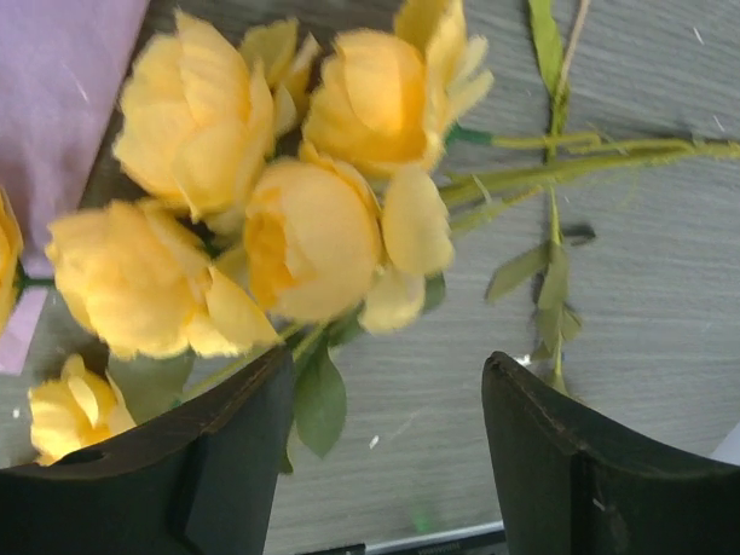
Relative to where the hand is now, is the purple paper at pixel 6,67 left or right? left
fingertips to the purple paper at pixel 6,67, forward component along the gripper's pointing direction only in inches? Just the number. 1.7
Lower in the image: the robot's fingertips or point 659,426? point 659,426
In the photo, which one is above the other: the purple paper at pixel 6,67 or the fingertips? the purple paper at pixel 6,67
